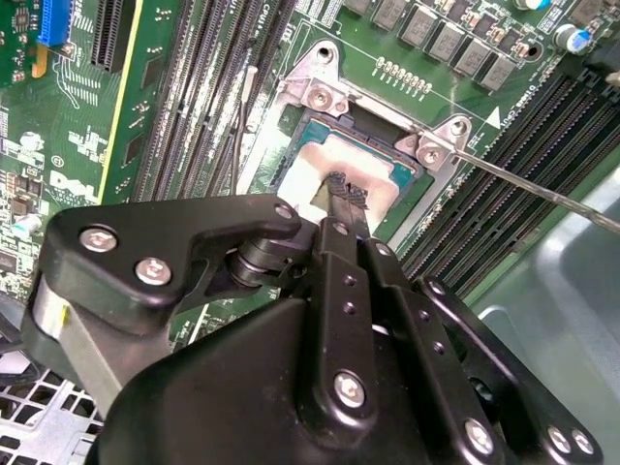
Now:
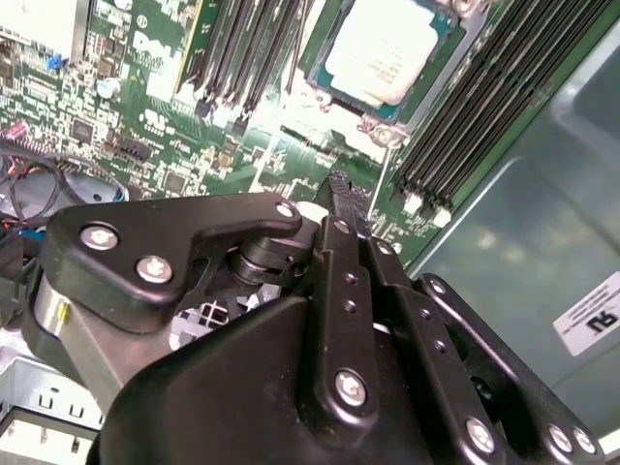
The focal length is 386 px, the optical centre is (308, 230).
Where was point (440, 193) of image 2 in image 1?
hidden
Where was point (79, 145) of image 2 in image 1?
[5, 275]
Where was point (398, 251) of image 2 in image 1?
hidden
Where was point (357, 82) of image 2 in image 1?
hidden
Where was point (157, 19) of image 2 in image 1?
[75, 161]
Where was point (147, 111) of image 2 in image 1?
hidden
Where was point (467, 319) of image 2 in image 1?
on the gripper
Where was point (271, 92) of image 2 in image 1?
hidden
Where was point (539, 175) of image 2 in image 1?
[519, 346]
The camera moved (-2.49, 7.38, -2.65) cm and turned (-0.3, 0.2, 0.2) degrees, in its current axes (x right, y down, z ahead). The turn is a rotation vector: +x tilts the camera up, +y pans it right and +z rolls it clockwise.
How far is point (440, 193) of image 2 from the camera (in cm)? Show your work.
Match in image 1: hidden, so can't triangulate
Depth by eye ≈ 22.6 cm
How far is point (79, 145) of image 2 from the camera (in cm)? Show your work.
Match in image 1: (5, 275)
Lens distortion: small
Without the rotation = (5, 275) rotated by (0.3, -0.2, -0.2) degrees = (3, 274)
Parallax in y = 274 - 145 = 129 px
Pixels from centre = 274 - 230 = 44 px
Depth = (focal length × move down - pixels from centre × move ahead) / parallax = (386 × 7.38 - 44 × (-2.65)) / 129 = (2848.68 - (-116.6)) / 129 = 2965.28 / 129 = 23.0 cm
